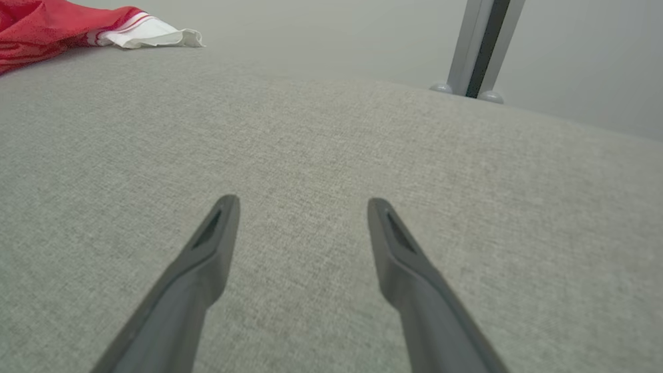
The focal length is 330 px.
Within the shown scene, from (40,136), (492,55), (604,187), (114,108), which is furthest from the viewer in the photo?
(492,55)

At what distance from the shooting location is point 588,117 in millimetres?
504

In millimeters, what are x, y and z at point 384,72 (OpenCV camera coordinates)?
(93, -202, 590)

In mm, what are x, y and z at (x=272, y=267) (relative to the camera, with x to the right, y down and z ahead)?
(-25, 33, 135)

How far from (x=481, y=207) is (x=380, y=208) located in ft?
0.292

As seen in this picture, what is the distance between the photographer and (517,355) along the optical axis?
11.2cm

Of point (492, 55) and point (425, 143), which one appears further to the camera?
point (492, 55)

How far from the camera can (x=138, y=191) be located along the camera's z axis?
0.168 metres

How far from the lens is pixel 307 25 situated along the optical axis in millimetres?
595

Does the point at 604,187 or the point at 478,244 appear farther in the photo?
the point at 604,187

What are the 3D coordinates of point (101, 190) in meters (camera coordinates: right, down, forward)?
(-0.124, 0.002, 0.167)

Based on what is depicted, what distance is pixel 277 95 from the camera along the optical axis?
10.32 inches

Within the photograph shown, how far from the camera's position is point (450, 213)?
16.2 cm

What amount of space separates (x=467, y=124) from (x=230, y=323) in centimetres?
20.2

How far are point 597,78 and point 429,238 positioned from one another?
0.489 metres

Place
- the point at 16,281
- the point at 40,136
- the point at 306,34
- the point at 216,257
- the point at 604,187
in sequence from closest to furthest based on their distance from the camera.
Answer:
the point at 216,257
the point at 16,281
the point at 604,187
the point at 40,136
the point at 306,34

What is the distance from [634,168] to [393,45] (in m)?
0.426

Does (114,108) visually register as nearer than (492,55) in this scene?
Yes

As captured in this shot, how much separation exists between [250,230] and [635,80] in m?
0.560

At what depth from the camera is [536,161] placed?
0.659ft

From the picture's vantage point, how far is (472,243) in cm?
14.8

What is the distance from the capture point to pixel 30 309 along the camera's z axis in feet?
0.385

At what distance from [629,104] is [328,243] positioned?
54.7 cm
